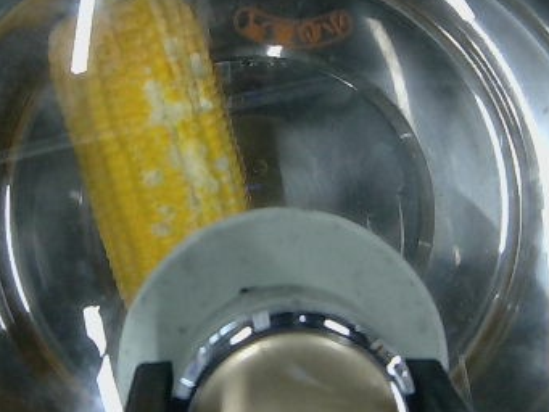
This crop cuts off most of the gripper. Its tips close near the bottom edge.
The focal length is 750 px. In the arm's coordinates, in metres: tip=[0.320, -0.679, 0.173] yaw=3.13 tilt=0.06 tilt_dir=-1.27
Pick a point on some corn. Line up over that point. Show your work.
Corn: pixel (140, 103)
Spot straight below the gripper: (286, 401)
Offset right in the image ≈ -0.039 m
Offset up in the image ≈ 0.063 m
Image right, in the arm's axes = (cos(yaw), sin(yaw)) = (cos(3.13), sin(3.13)) = (-1.000, 0.012)
Image up, in the arm's axes = (-sin(yaw), cos(yaw)) = (-0.012, -1.000)
Move = offset right * image right + offset up * image up = -0.039 * (-1.000, 0.012) + 0.063 * (-0.012, -1.000) = (0.038, -0.063) m
Goal = tip + move = (0.320, -0.679) + (0.038, -0.063) = (0.358, -0.742) m
Distance to move = sqrt(0.038^2 + (-0.063)^2) = 0.074 m
Lined up already (within 0.02 m)? 0.074 >= 0.02, so no
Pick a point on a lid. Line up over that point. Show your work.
Lid: pixel (213, 23)
Spot straight below the gripper: (286, 401)
Offset right in the image ≈ -0.017 m
Offset up in the image ≈ 0.087 m
Image right, in the arm's axes = (cos(yaw), sin(yaw)) = (cos(3.13), sin(3.13)) = (-1.000, 0.012)
Image up, in the arm's axes = (-sin(yaw), cos(yaw)) = (-0.012, -1.000)
Move = offset right * image right + offset up * image up = -0.017 * (-1.000, 0.012) + 0.087 * (-0.012, -1.000) = (0.016, -0.087) m
Goal = tip + move = (0.320, -0.679) + (0.016, -0.087) = (0.336, -0.766) m
Distance to move = sqrt(0.016^2 + (-0.087)^2) = 0.088 m
Lined up already (within 0.02 m)? 0.088 >= 0.02, so no
